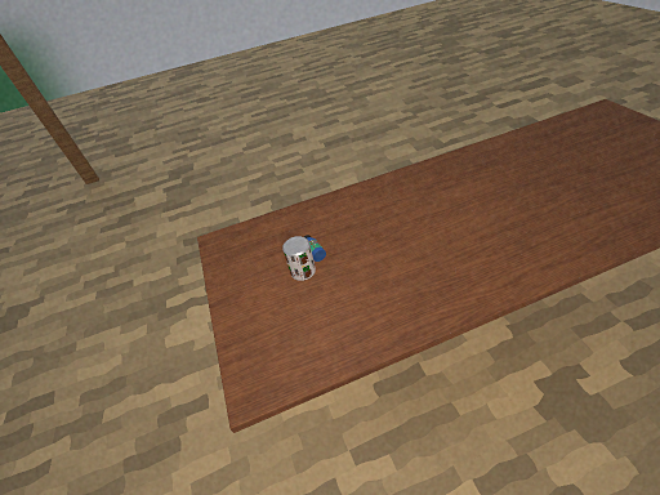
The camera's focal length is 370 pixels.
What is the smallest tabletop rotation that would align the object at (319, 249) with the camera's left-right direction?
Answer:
61 degrees
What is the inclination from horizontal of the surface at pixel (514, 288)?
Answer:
0 degrees
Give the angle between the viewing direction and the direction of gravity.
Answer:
45 degrees
